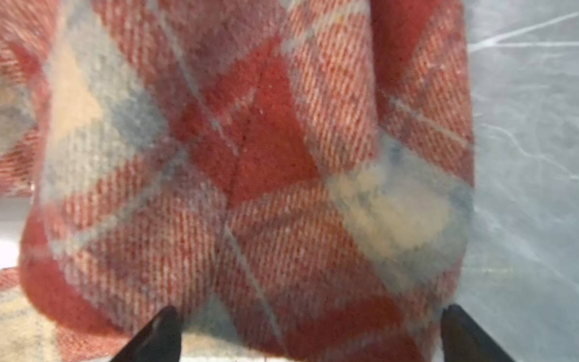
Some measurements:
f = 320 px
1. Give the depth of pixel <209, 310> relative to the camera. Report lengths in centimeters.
~10.7 cm
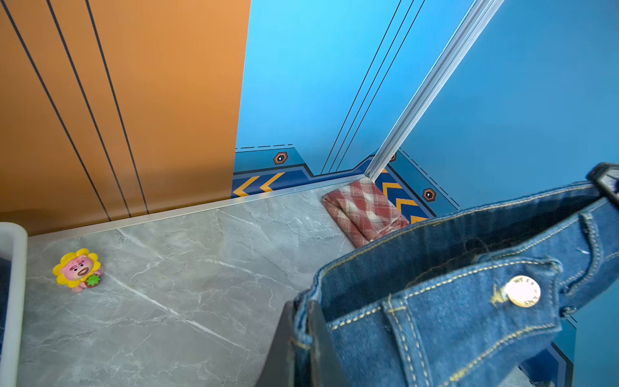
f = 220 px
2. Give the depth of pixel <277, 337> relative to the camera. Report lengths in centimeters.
~7.2 cm
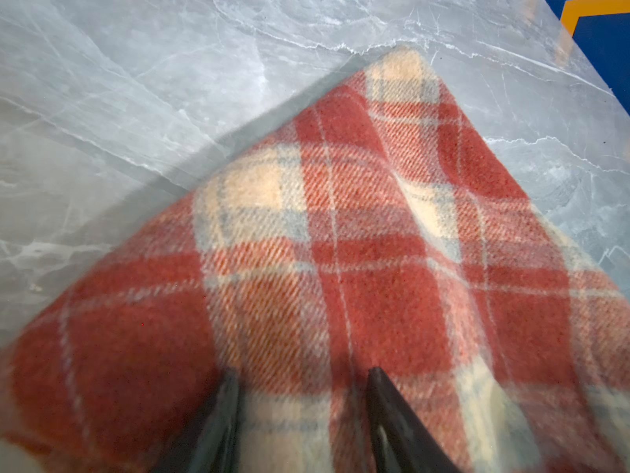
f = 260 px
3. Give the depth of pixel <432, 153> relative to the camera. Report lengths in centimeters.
~15.5 cm
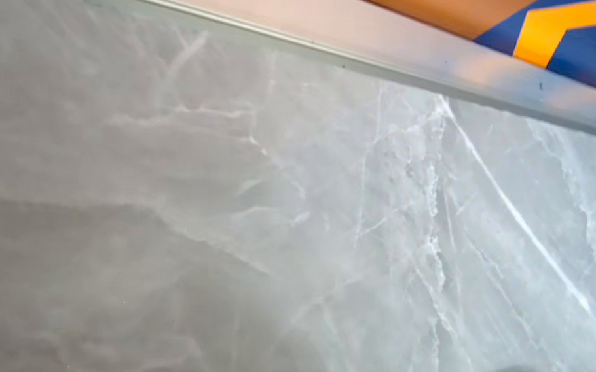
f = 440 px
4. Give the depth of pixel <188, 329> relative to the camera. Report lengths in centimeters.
~9.1 cm
